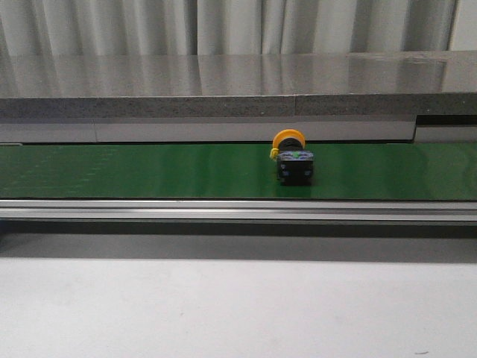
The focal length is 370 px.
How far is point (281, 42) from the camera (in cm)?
120.2
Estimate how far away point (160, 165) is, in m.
0.43
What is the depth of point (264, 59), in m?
1.22
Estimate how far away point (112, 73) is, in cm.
128.3
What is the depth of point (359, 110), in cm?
64.9
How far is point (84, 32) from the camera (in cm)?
130.8
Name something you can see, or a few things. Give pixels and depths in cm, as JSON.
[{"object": "aluminium conveyor frame rail", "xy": [10, 209], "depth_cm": 37.5}, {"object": "grey stone countertop slab", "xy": [444, 83], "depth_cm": 122.1}, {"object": "grey cabinet front panel", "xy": [460, 129], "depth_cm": 67.1}, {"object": "white pleated curtain", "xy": [29, 28], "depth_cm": 126.1}]
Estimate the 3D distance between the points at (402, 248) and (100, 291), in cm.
30.6
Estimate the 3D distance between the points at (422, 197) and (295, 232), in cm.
13.8
